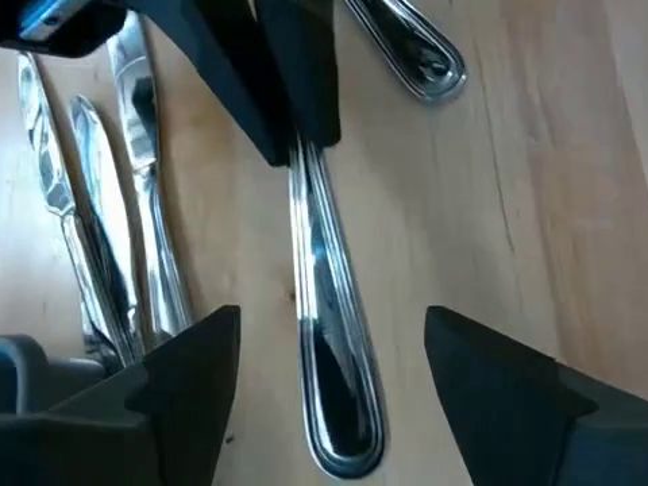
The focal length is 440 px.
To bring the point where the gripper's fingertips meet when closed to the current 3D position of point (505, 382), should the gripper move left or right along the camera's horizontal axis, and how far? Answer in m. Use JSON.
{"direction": "right", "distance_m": 0.026}

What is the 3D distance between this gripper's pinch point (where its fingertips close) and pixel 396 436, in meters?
0.054

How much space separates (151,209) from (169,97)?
2.03 inches

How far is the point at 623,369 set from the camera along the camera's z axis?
0.415ft

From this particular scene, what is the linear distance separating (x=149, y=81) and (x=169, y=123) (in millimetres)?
23

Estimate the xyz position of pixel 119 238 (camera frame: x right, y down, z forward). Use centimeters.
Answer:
(-8.8, -0.2, 18.2)

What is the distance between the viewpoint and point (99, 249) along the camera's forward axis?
0.185 metres

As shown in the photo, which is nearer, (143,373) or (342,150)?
(143,373)

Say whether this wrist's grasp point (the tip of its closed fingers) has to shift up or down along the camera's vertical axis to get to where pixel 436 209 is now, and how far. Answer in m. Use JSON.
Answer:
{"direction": "up", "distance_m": 0.031}

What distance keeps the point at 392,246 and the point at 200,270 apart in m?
0.075

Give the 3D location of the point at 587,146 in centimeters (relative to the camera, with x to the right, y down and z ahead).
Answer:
(8.2, -3.0, 13.9)

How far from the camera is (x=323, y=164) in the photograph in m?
0.134

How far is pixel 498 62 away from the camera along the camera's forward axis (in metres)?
0.152

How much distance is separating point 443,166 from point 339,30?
2.75 inches

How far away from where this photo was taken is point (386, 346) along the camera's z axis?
0.145m

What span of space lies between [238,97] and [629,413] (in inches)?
4.34

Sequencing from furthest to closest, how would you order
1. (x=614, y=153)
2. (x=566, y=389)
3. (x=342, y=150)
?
1. (x=342, y=150)
2. (x=614, y=153)
3. (x=566, y=389)

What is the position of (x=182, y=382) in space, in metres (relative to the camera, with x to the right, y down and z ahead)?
(-0.021, 0.021, 0.064)

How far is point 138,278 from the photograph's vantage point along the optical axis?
0.579ft

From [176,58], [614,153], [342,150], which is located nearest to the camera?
[614,153]

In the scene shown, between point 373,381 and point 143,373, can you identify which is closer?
point 143,373

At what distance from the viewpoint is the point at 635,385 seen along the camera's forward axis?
12.5cm

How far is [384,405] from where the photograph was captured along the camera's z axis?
0.465 feet

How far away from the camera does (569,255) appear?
5.33 inches

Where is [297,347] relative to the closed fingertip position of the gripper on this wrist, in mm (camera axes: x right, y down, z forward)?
(-14, 17, 43)

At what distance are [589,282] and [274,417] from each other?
0.109 meters

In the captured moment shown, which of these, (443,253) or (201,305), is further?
(201,305)
